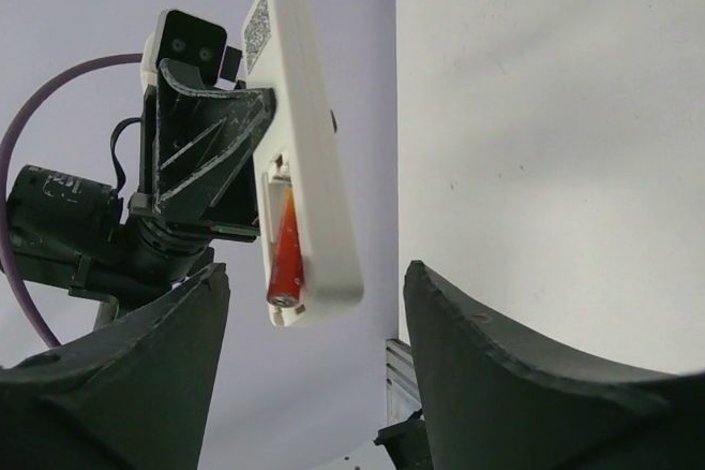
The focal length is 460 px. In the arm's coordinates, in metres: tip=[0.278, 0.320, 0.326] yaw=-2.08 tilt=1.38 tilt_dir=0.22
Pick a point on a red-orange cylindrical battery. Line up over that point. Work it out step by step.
Red-orange cylindrical battery: at (287, 272)
Going straight down, the gripper lands at: (319, 271)
Gap right in the image: about -0.001 m
Gap up in the image: about 0.000 m
Image right, in the arm's axes = (cos(yaw), sin(yaw)) = (cos(-2.08), sin(-2.08)) = (-0.487, -0.873)
Image up, in the arm's axes = (-sin(yaw), cos(yaw)) = (0.873, -0.487)
Move = gap right * image right + gap up * image up = -0.001 * (-0.487, -0.873) + 0.000 * (0.873, -0.487) = (0.000, 0.001) m
Target = tip + move = (0.278, 0.320) + (0.000, 0.001) = (0.278, 0.321) m
Distance to move = sqrt(0.000^2 + 0.001^2) = 0.001 m
Lined up already (within 0.02 m)? 0.001 < 0.02, so yes
